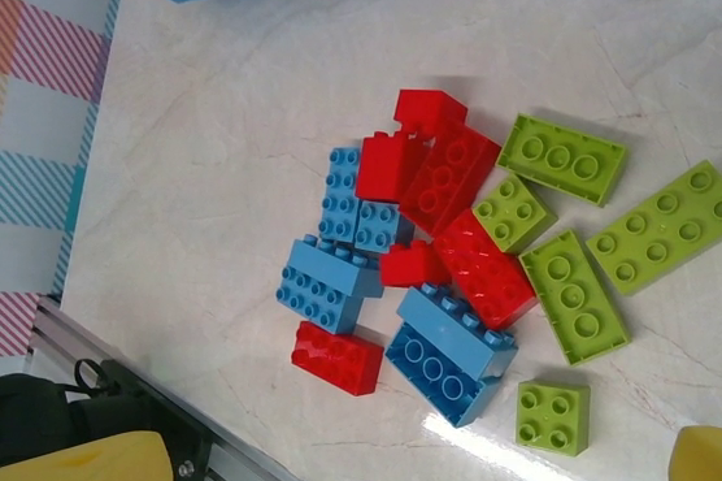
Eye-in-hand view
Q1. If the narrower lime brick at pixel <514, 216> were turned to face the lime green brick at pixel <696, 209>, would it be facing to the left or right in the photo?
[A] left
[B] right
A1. [B]

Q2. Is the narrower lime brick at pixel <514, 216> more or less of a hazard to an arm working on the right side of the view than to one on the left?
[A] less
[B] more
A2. [B]

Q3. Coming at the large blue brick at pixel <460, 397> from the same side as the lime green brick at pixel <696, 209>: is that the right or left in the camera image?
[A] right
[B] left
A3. [A]

